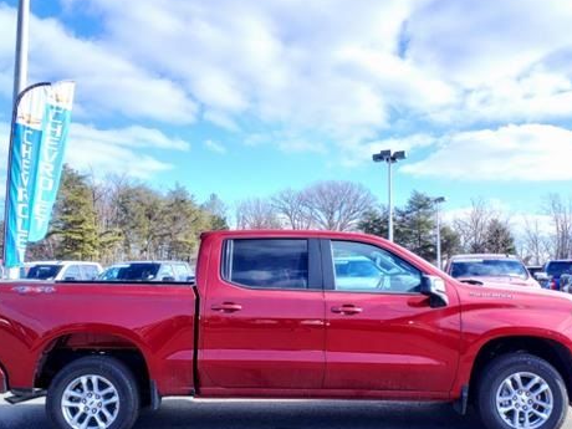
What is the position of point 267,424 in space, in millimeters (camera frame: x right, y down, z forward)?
(-184, 2147, 5862)

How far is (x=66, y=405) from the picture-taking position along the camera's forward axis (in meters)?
5.20

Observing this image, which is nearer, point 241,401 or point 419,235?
point 241,401

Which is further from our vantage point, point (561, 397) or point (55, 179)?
point (55, 179)

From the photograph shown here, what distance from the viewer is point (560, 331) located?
5114mm

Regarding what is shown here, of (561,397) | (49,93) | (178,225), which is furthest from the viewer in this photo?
(178,225)

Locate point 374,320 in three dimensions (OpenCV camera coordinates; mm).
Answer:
(788, 938, 5117)

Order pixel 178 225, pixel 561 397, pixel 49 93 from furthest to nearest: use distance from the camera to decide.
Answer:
1. pixel 178 225
2. pixel 49 93
3. pixel 561 397

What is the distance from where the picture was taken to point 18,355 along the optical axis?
529 cm

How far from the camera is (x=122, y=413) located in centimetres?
517

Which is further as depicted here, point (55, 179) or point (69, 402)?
point (55, 179)

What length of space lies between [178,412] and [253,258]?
225 centimetres

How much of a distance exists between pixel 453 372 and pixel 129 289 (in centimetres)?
300

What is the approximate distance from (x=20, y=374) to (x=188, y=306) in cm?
168

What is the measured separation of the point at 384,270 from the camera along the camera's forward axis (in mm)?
5350

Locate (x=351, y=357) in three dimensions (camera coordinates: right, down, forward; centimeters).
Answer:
(58, 127, 509)

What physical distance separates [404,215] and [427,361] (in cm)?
5679

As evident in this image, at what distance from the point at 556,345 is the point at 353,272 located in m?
1.95

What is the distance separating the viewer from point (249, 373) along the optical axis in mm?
5141

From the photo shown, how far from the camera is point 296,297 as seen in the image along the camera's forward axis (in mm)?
5217

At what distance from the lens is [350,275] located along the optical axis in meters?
5.36

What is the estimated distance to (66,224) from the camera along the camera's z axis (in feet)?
154

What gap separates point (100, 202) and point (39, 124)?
145ft
